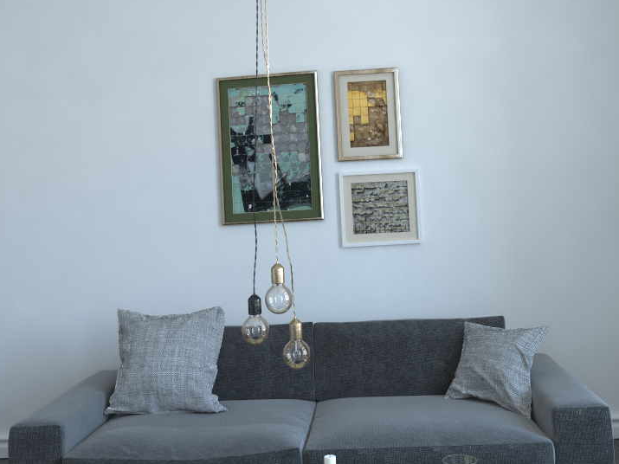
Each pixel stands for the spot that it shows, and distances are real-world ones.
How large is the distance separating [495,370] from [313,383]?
0.89 meters

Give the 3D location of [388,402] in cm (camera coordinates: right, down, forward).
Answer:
(36, 78, 357)

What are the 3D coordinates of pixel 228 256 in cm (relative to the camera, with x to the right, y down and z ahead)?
(-45, 13, 421)

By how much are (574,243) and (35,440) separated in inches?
110

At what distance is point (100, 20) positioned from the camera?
4217 mm

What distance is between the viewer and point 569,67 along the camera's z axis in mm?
4042

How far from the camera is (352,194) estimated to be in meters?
4.15

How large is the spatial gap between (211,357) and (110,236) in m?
1.04

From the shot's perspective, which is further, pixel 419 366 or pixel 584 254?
pixel 584 254

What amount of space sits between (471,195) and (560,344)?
0.92 meters

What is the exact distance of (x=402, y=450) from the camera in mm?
2999

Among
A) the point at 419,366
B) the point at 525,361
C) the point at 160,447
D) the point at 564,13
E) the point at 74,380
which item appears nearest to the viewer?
the point at 160,447

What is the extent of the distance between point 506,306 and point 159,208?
196 centimetres

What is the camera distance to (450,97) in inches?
161

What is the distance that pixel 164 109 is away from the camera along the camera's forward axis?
4.21m

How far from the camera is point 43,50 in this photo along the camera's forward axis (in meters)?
4.25

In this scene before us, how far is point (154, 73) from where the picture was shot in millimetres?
4205

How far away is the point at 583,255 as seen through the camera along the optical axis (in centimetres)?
407

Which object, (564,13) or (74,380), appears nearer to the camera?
(564,13)

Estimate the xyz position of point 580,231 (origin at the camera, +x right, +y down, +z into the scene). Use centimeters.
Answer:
(145, 0, 407)

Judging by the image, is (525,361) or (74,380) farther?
(74,380)

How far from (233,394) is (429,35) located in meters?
2.14

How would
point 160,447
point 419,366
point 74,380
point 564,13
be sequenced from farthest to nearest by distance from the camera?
point 74,380 > point 564,13 > point 419,366 > point 160,447
